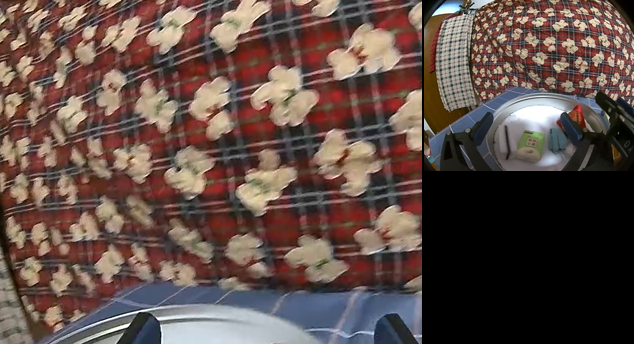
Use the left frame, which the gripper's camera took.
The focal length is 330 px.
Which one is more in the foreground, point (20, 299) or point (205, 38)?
Pretty sure it's point (205, 38).
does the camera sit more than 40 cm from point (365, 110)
No.
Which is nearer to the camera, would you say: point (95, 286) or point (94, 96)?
Going with point (94, 96).
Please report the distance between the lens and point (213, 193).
44.0 cm, roughly.
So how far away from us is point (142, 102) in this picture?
Maybe 48.2 cm.
